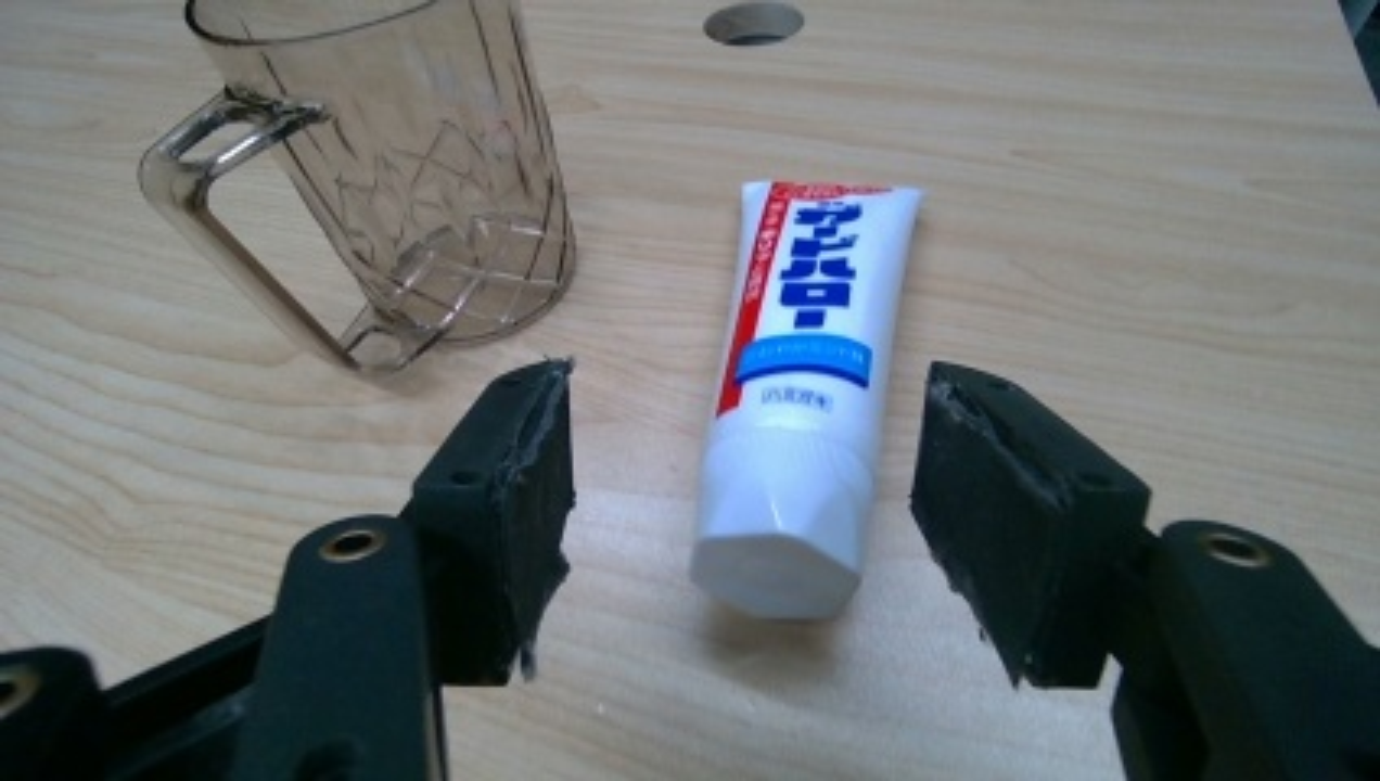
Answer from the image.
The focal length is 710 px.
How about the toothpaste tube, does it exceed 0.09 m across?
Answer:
no
